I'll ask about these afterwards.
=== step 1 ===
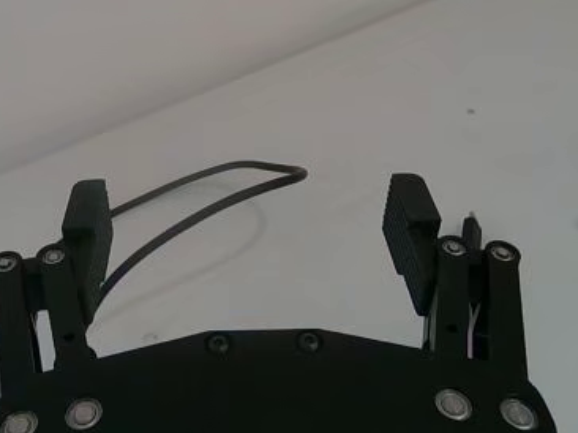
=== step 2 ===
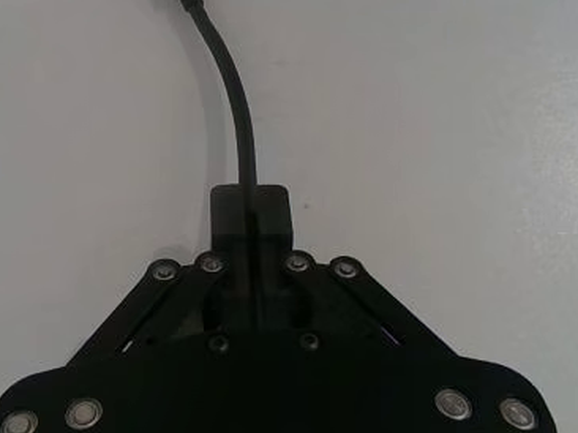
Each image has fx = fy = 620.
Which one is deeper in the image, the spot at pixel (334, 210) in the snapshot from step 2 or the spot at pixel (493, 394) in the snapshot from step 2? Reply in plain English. Comparing the spot at pixel (334, 210) in the snapshot from step 2 and the spot at pixel (493, 394) in the snapshot from step 2, the more distant object is the spot at pixel (334, 210) in the snapshot from step 2.
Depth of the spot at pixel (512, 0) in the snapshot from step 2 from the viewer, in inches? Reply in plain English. The spot at pixel (512, 0) in the snapshot from step 2 sits 9.5 inches from the camera.
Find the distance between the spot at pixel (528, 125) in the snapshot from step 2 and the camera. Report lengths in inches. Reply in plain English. Measured from the camera, the spot at pixel (528, 125) in the snapshot from step 2 is 9.1 inches away.
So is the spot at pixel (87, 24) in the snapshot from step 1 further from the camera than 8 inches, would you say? Yes.
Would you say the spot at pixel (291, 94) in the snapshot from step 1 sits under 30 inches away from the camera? Yes.
